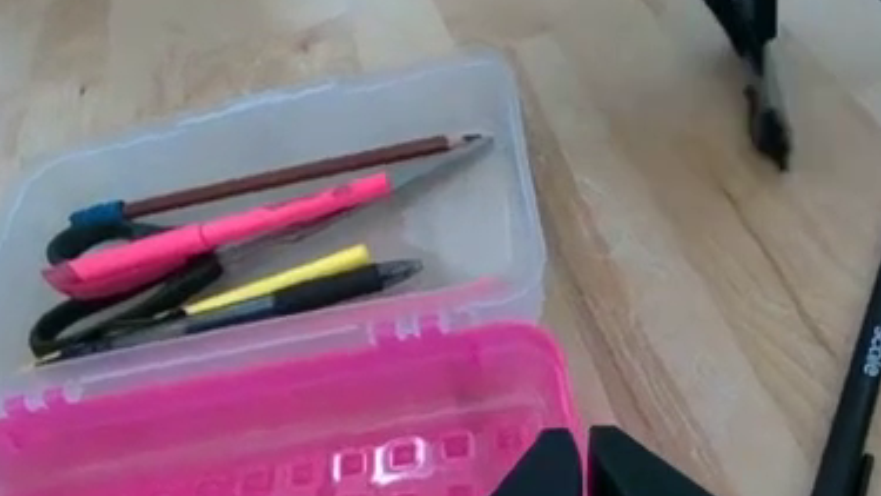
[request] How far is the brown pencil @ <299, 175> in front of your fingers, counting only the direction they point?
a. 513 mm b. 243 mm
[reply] b.
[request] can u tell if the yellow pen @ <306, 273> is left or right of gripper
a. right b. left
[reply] b.
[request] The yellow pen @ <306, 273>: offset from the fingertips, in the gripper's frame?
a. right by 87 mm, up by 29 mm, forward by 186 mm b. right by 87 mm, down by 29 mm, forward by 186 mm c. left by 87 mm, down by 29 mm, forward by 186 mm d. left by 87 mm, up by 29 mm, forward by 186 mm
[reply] c.
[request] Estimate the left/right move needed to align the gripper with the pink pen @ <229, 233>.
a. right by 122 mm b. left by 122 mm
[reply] b.
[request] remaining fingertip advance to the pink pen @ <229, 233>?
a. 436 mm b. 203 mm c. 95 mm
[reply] b.
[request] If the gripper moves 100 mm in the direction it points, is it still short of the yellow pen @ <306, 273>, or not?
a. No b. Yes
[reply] b.
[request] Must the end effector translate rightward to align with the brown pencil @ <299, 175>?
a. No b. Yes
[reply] a.
